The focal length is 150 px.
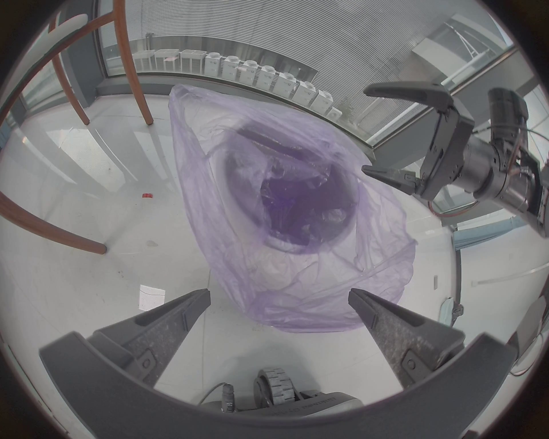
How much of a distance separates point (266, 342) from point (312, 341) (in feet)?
0.492

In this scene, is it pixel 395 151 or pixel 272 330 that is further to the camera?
pixel 395 151

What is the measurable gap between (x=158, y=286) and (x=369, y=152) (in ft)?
3.161

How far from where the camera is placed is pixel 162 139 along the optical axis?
355mm

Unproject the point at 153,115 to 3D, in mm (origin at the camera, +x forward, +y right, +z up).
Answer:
(357, -416, 360)

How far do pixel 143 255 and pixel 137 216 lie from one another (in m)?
0.102

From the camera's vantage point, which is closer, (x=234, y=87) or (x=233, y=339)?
(x=233, y=339)

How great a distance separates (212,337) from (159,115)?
0.692 m

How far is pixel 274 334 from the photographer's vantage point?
1.115ft

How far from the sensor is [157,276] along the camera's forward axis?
0.284m

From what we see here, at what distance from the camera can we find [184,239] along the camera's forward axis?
0.328 m

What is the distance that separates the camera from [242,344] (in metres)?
0.306

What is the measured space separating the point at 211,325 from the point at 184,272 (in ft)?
0.477

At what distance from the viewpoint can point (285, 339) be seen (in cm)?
34.5

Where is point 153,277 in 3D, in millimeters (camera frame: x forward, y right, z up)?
(279, -287, -139)

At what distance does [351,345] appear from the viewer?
15.76 inches

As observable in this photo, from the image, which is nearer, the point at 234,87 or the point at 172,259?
the point at 172,259

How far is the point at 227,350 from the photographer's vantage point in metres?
0.289

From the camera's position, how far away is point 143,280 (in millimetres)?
267

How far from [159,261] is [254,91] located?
0.652 m

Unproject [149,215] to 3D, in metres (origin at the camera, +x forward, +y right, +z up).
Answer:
(0.307, -0.312, 0.009)
